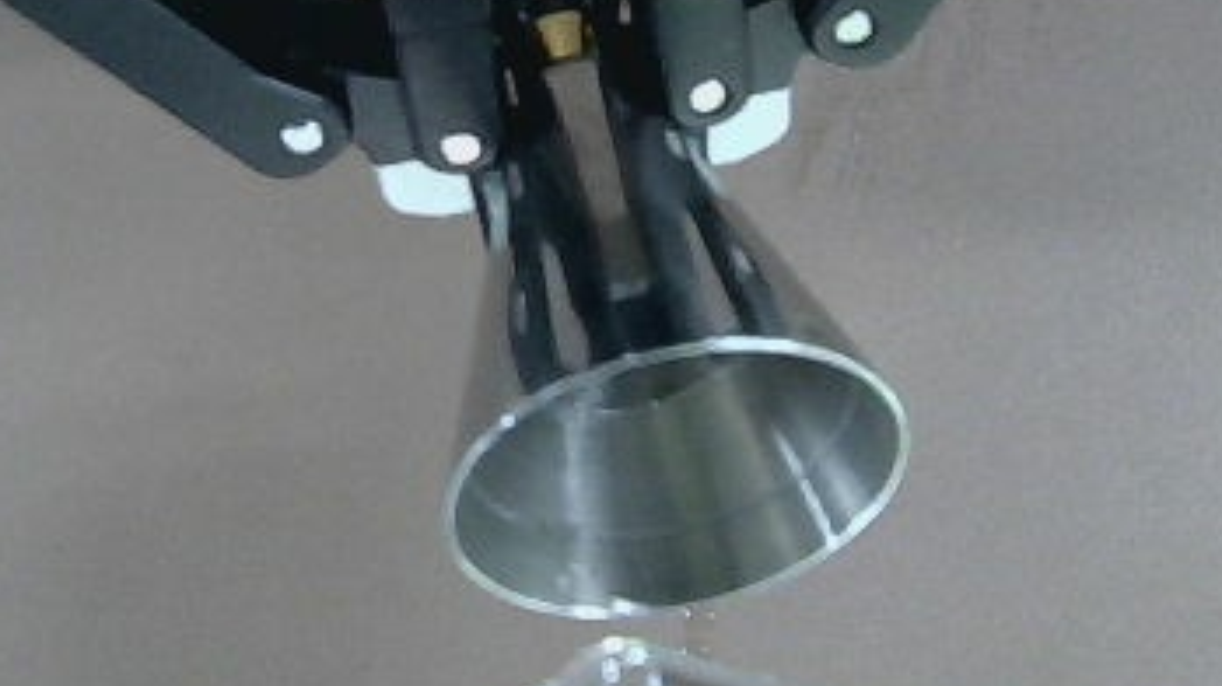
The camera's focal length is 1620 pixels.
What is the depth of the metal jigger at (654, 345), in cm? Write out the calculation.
Actual size ≈ 4.3 cm
Endpoints: (480, 326), (870, 370)
Size in pixels = √((870 - 480)² + (370 - 326)²) = 392 px
Depth = focal length · actual size / size in pixels = 1620 · 4.3 / 392 = 17.8 cm
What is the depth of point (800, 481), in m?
0.187
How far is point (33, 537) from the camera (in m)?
0.346
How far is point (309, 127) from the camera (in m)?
0.194
